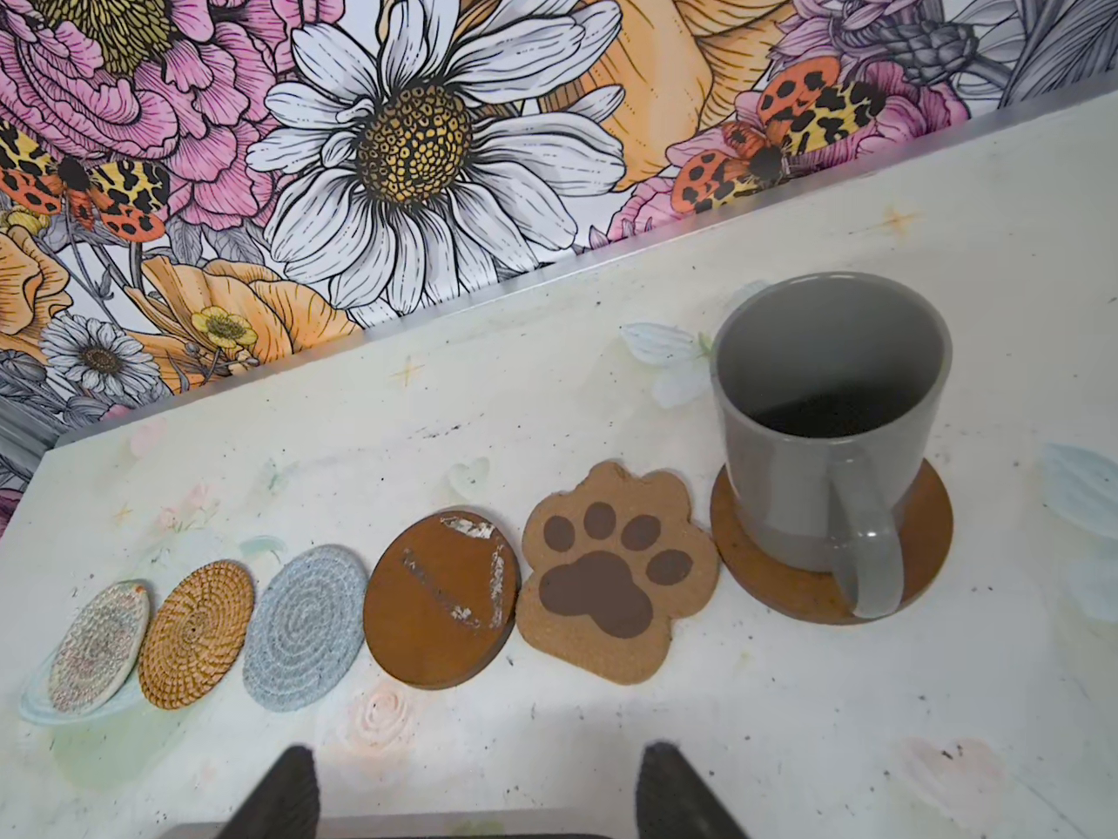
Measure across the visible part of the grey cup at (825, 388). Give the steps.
True size ≈ 13.1 cm
Edge pixels: (787, 565), (851, 273)
Size in the image = √((851 − 787)² + (565 − 273)²) = 299 px
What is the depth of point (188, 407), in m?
0.65
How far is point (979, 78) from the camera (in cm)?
41.9
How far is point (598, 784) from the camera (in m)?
0.29
